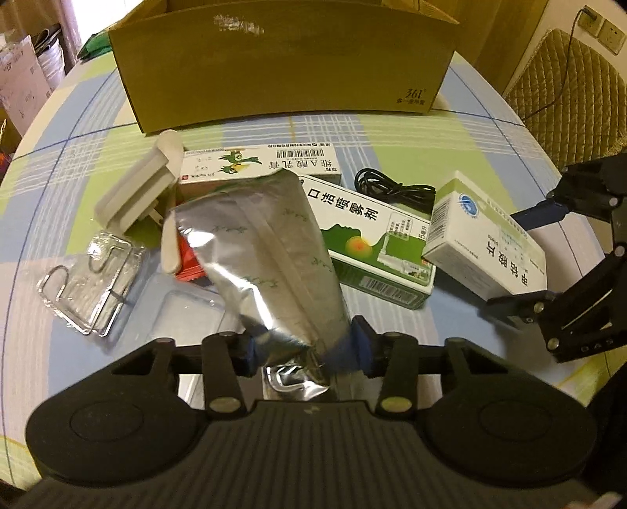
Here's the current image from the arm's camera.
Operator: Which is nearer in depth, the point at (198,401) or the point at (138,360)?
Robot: The point at (138,360)
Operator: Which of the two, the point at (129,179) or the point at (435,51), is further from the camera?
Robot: The point at (435,51)
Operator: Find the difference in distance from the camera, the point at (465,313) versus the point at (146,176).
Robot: 2.9 centimetres
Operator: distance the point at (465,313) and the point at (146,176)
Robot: 24.6 centimetres
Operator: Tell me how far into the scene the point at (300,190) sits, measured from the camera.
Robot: 15.2 centimetres
